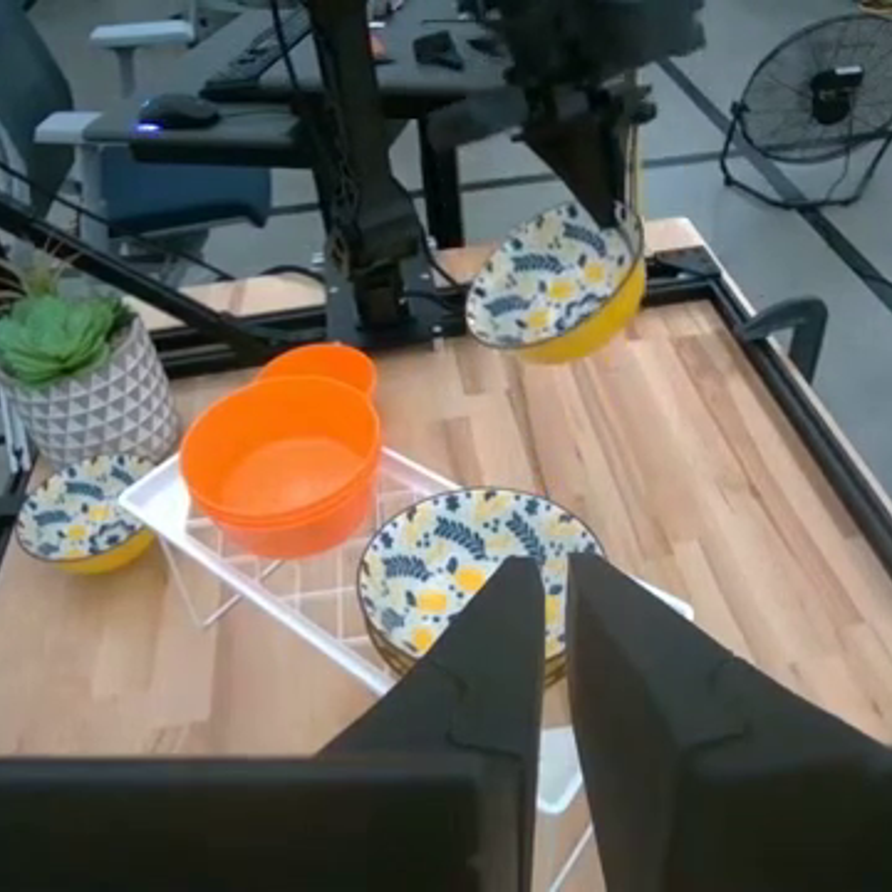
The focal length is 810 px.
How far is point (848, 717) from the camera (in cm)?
54.5
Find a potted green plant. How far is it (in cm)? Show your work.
Pixel: (75, 360)
Edge pixels: (53, 263), (101, 455)
Size in the image = sqrt((101 - 53)^2 + (455 - 263)^2) = 198 px
True size ≈ 17.7 cm
Distance = focal length * true size / size in the image = 810 * 17.7 / 198 = 72.4 cm
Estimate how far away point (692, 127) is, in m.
3.267
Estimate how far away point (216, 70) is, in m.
1.121
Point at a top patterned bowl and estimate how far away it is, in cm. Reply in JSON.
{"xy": [439, 548], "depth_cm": 43.1}
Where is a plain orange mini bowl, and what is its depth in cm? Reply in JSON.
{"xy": [278, 459], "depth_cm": 52.4}
